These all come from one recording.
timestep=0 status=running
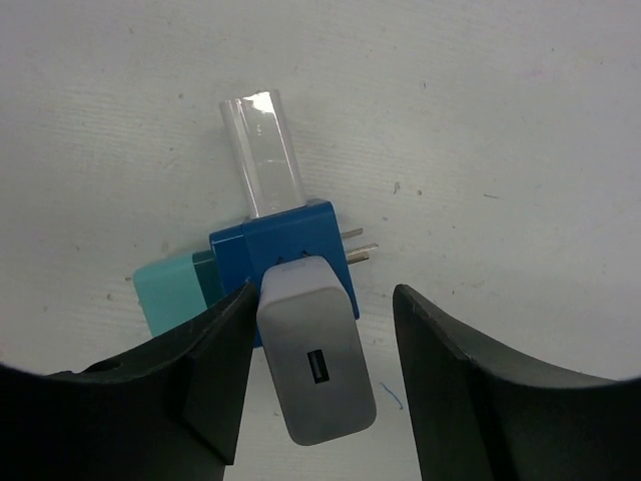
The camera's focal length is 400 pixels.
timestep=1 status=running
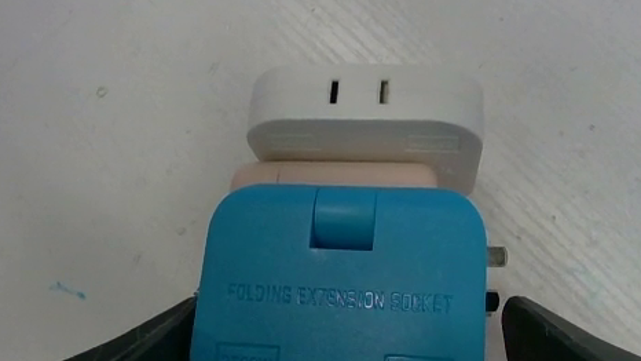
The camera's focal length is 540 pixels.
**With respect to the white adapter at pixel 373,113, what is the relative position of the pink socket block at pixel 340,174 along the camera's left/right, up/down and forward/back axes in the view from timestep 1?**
left 8 mm; down 14 mm; forward 9 mm

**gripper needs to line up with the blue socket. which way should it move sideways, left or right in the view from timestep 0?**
left

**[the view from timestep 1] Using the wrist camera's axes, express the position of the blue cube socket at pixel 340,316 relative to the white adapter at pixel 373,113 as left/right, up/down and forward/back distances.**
left 7 mm; down 47 mm; back 16 mm

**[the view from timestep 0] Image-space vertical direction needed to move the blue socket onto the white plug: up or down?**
down

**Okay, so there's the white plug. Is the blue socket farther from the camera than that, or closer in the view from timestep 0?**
farther

